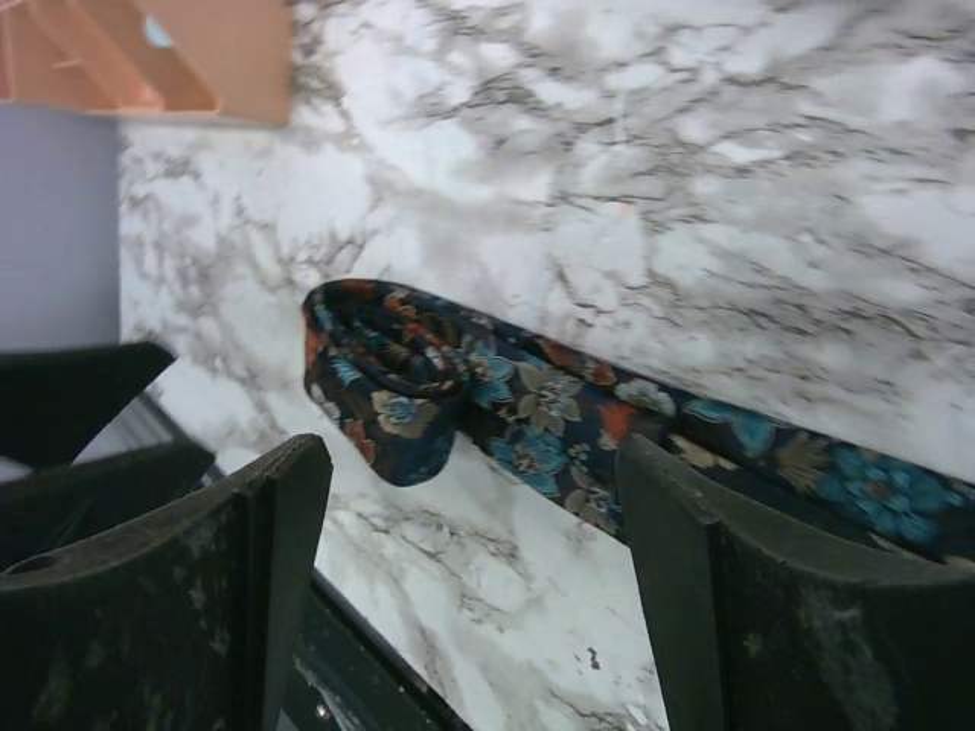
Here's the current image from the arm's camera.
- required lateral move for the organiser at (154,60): left
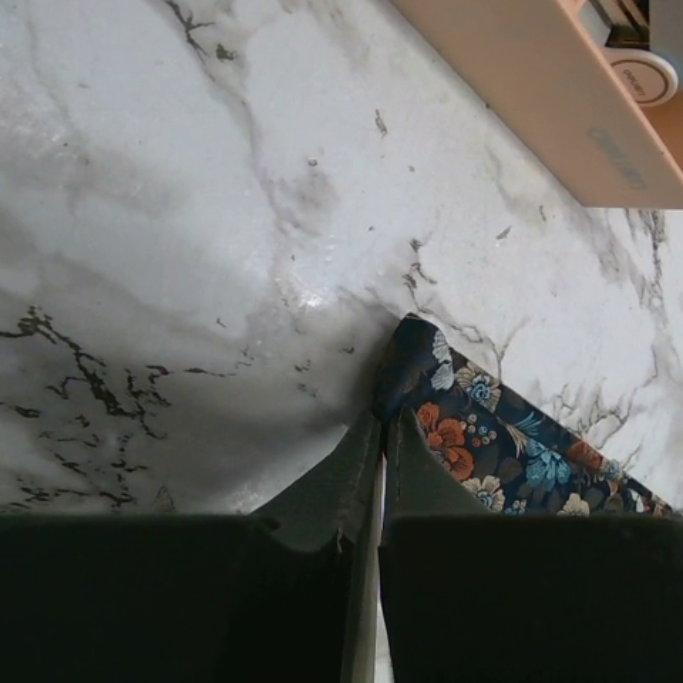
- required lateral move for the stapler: right
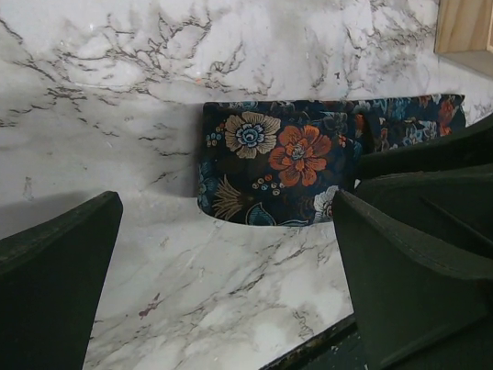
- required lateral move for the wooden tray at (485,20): right
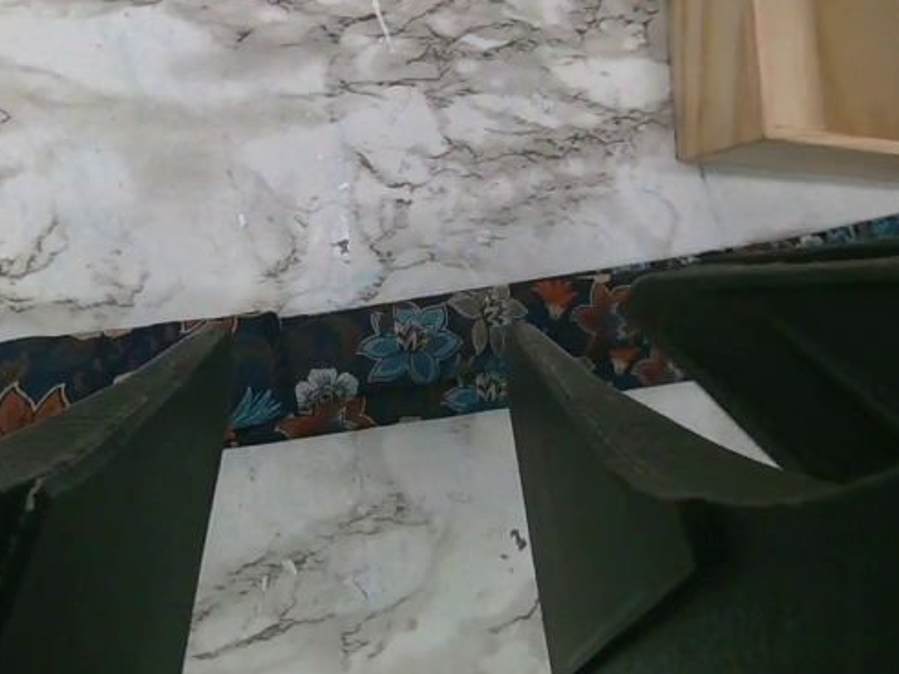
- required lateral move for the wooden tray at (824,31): right
